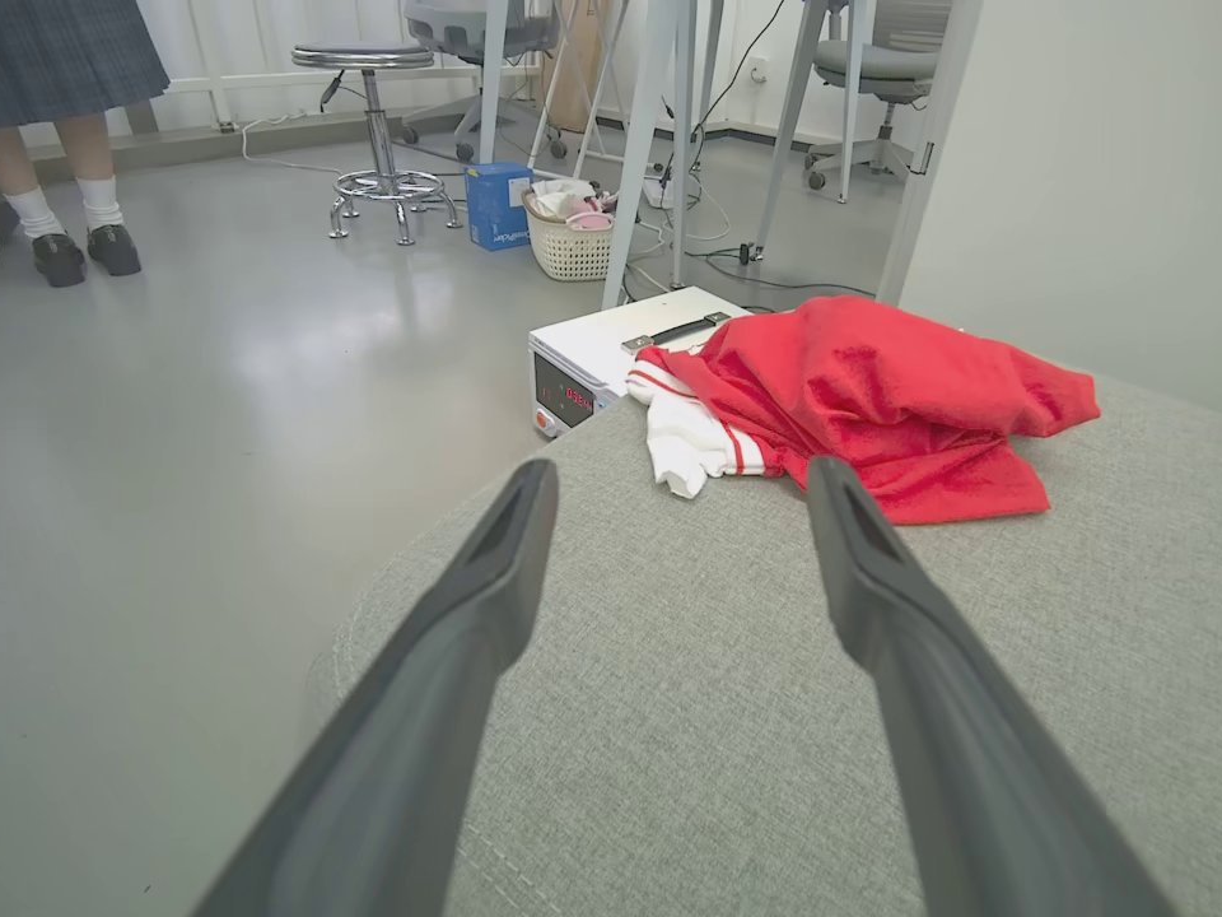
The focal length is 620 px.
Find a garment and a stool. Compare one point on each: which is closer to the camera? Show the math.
Garment: at (847, 380), depth: about 29.5 cm
Stool: at (388, 186), depth: about 165.9 cm
Depths: 29.5 < 165.9
Answer: garment
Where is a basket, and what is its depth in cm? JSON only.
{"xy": [570, 250], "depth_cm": 142.9}
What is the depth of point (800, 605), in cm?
26.1
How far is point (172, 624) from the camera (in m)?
0.732
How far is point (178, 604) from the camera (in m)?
0.756
